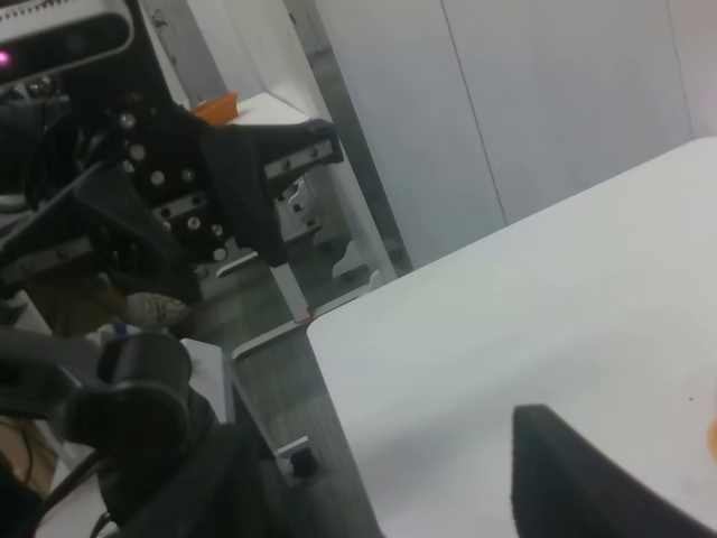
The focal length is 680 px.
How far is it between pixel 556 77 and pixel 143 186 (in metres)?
0.966

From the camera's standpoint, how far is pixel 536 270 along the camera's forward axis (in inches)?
29.83

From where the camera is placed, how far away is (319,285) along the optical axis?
249.7 cm

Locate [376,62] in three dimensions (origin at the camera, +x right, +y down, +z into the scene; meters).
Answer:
(0.038, -0.494, 1.627)

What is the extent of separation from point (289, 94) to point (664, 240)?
4.823 ft

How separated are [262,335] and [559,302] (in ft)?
6.124

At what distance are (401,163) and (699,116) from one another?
87.6 centimetres

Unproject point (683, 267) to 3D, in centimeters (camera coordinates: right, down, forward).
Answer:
(31.2, -0.3, 66.7)

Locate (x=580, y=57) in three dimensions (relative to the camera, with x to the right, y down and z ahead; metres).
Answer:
(0.349, -0.337, 1.093)

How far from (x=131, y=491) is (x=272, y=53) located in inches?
65.83

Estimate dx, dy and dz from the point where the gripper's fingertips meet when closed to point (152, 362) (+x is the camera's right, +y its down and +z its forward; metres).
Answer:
(-0.142, 0.032, 0.341)

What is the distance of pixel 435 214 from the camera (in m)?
1.731

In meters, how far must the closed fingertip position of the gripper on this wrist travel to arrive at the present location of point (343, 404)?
0.554

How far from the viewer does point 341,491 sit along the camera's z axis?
63.64 inches

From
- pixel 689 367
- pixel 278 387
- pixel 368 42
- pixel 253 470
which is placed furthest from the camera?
pixel 278 387

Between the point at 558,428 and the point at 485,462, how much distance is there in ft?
1.468

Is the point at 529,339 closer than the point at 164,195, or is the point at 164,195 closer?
the point at 164,195

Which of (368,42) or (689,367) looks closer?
(689,367)

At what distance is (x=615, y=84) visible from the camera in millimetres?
1057

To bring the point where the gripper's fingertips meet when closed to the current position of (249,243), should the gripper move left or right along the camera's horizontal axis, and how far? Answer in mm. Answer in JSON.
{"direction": "left", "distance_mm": 61}

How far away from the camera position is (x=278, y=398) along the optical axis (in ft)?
6.750

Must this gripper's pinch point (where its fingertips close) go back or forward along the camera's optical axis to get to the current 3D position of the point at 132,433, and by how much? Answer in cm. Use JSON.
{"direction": "forward", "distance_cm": 32.3}

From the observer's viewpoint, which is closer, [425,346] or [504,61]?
[425,346]

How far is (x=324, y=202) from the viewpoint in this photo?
2.516 m

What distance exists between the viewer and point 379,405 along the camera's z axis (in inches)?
25.28

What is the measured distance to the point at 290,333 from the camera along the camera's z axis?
7.892 ft

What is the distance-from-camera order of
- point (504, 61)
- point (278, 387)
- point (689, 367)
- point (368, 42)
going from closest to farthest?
1. point (689, 367)
2. point (504, 61)
3. point (368, 42)
4. point (278, 387)
